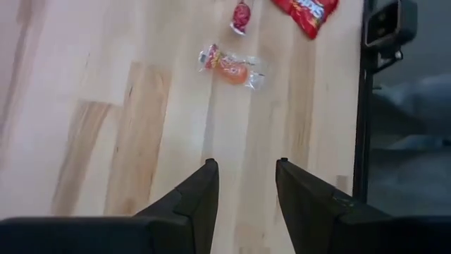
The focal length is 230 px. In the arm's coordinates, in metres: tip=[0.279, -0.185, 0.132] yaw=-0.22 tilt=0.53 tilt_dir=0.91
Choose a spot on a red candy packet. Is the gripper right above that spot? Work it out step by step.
Red candy packet: pixel (309, 11)
Going straight down, the gripper lands at: (206, 163)
Error right in the image ≈ 0.121 m
Error up in the image ≈ 0.180 m
Image right, in the arm's axes = (cos(yaw), sin(yaw)) = (cos(-0.22), sin(-0.22)) = (0.976, -0.218)
Image up, in the arm's axes = (-sin(yaw), cos(yaw)) = (0.218, 0.976)
Move = error right × image right + error up × image up = 0.121 × (0.976, -0.218) + 0.180 × (0.218, 0.976) = (0.157, 0.149) m
Goal = tip + move = (0.279, -0.185) + (0.157, 0.149) = (0.436, -0.036) m
Distance to move = √(0.157² + 0.149²) = 0.216 m
Lined up (within 0.02 m)? 0.216 ≥ 0.02, so no
